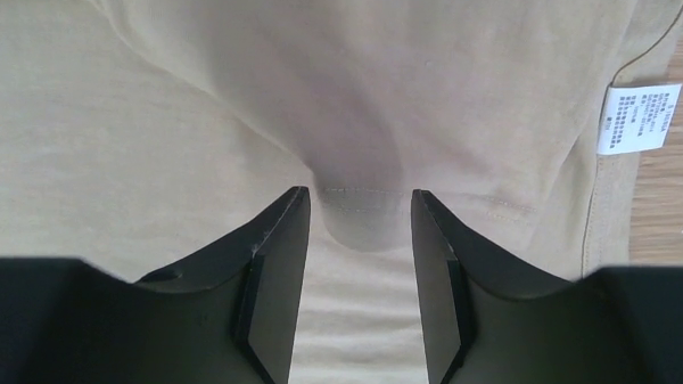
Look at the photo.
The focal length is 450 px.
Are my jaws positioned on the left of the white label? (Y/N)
Y
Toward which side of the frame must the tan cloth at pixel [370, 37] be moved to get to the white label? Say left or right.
Right
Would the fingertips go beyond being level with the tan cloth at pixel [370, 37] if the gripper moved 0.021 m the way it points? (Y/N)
N
